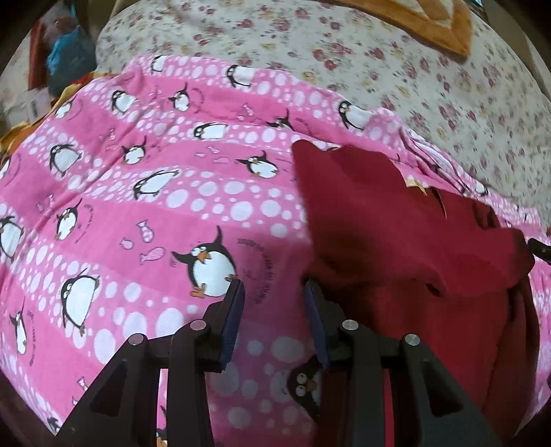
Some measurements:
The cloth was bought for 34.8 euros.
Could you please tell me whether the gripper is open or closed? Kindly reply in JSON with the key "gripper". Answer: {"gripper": "open"}
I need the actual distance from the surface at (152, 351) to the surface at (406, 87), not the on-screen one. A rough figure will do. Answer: 46 cm
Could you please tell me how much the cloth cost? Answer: The cloth cost 34.8 euros.
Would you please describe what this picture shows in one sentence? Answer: A black gripper with two prongs reaches towards a crumpled dark red cloth lying on pink fabric printed with penguins and pale dots, with a floral-patterned fabric behind it.
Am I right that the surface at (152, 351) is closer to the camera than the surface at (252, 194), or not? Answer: yes
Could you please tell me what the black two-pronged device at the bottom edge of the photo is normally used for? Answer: It is normally used for grasping and holding objects.
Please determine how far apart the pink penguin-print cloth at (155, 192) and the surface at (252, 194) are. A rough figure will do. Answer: 10 cm
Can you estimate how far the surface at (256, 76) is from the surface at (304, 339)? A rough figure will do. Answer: 35 cm
